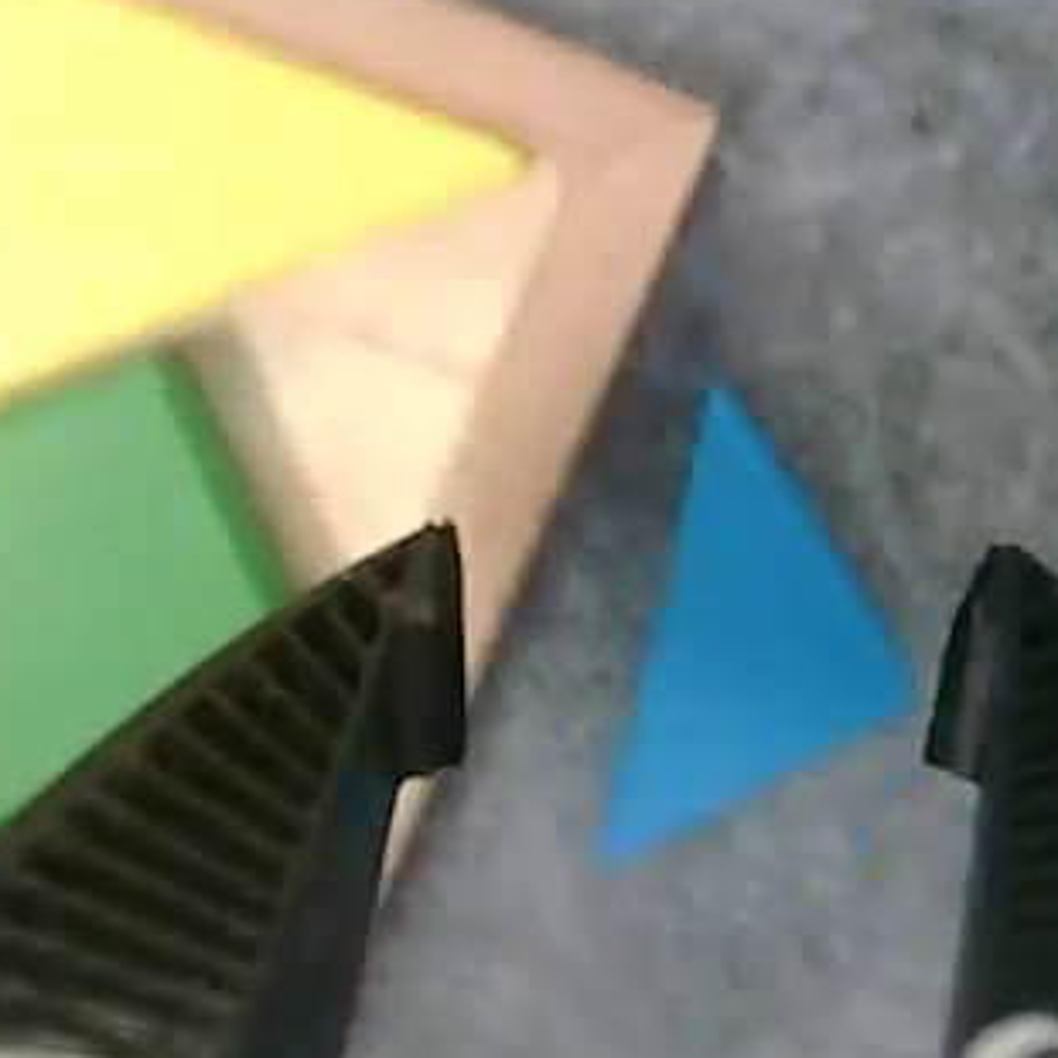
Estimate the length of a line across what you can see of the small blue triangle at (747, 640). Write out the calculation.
Real size ≈ 2.6 cm
Endpoints: (653, 617), (917, 684)
Size in pixels = √((917 − 653)² + (684 − 617)²) = 272 px
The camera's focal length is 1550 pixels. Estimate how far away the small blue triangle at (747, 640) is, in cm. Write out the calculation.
Depth = focal length × real size ÷ size in pixels = 1550 × 2.6 ÷ 272 = 14.8 cm
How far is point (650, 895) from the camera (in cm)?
15.5
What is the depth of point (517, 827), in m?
0.153
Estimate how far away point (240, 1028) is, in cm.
7.9
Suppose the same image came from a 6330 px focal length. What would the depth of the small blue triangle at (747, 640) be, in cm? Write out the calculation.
Depth = focal length × real size ÷ size in pixels = 6330 × 2.6 ÷ 272 = 60.5 cm
